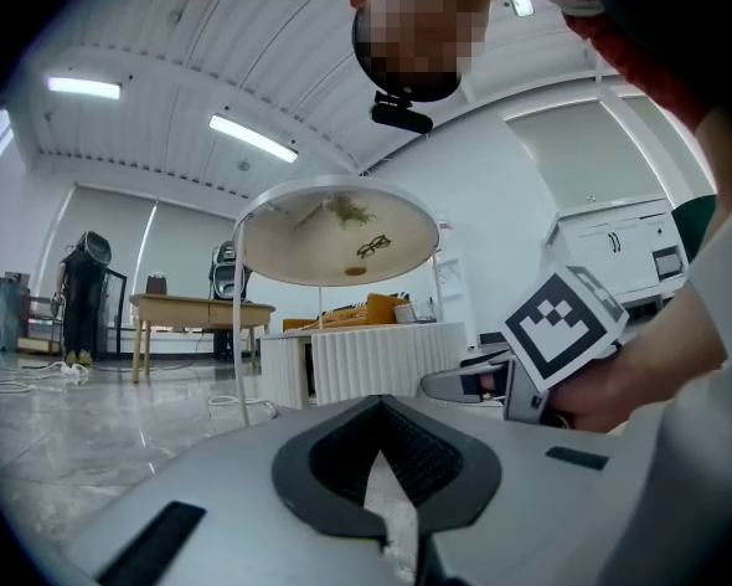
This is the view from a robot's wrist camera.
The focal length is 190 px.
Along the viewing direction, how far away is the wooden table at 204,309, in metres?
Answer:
0.909 metres.
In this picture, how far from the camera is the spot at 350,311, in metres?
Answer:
2.222 metres.
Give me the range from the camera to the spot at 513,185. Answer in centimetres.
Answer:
144.2 centimetres.
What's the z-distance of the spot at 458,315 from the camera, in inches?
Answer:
55.5 inches.
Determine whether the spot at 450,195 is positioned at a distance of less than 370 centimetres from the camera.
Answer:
Yes.
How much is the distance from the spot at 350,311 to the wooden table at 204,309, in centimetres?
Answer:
151.9 centimetres.
